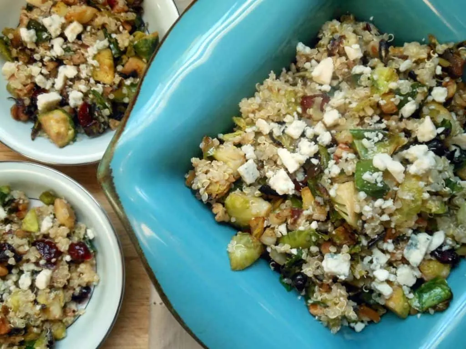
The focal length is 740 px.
The estimated width of the red dried cranberry near (47,250) is 1.1 centimeters.
Taking its longest dimension, the crumbled feta cheese near (417,248) measures about 1.5 centimeters.
Weighing the crumbled feta cheese near (417,248) against the red dried cranberry near (47,250) for camera distance, the nearer is the crumbled feta cheese.
The estimated distance from the crumbled feta cheese near (417,248) to the red dried cranberry near (47,250) is 20.9 centimeters.
In the real world, the longest dimension of the red dried cranberry near (47,250) is about 1.6 centimeters.
